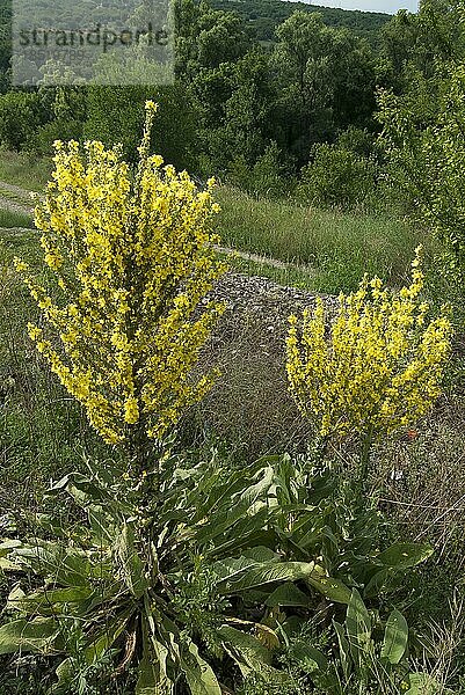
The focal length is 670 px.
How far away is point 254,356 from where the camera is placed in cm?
591

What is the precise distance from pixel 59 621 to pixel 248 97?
35719 mm

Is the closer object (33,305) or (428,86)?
(33,305)

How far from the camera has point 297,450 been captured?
4.77 m

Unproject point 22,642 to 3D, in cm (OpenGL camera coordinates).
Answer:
(-87, -122, -279)

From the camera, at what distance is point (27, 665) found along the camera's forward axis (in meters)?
2.94

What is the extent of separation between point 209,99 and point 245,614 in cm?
3880

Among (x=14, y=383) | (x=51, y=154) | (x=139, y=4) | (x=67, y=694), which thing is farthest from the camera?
(x=139, y=4)

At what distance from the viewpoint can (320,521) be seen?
10.1 feet

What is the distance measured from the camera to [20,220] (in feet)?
44.6

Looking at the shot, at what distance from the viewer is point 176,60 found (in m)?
40.2

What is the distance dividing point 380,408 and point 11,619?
6.61 feet

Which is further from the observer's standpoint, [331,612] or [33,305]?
[33,305]

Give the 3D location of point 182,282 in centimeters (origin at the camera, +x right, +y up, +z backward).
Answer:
(-21, 28, -287)

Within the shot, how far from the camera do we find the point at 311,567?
291 cm

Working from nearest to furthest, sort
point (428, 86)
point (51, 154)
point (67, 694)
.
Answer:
point (67, 694)
point (428, 86)
point (51, 154)

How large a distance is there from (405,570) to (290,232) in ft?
33.2

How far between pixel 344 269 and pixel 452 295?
2800 mm

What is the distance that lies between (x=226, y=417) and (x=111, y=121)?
18.8 m

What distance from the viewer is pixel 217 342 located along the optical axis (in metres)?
6.38

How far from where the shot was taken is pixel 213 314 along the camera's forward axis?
112 inches

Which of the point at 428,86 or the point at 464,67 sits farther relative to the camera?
the point at 428,86

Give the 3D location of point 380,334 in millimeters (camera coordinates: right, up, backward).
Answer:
(759, 68, -3445)
